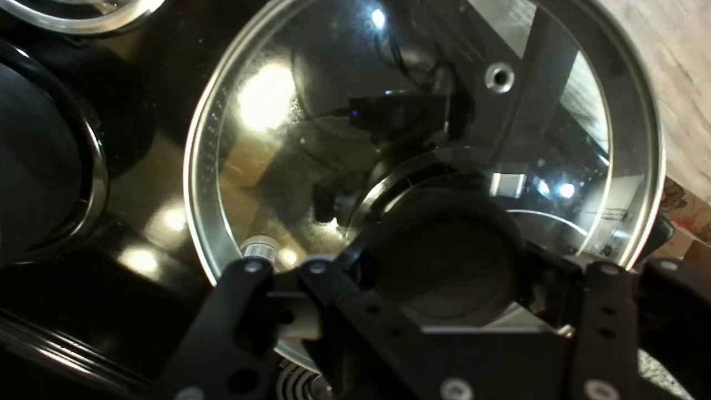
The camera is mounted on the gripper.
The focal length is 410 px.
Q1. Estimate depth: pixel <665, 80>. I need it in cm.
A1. Around 131.1 centimetres.

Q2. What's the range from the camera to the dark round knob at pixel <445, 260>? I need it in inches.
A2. 5.2 inches.

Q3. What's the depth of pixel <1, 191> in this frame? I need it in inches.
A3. Around 10.6 inches.

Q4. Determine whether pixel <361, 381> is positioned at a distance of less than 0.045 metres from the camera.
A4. No

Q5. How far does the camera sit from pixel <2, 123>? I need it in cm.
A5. Pixel <2, 123> sits about 28.3 centimetres away.

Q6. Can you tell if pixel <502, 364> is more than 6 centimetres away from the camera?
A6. Yes

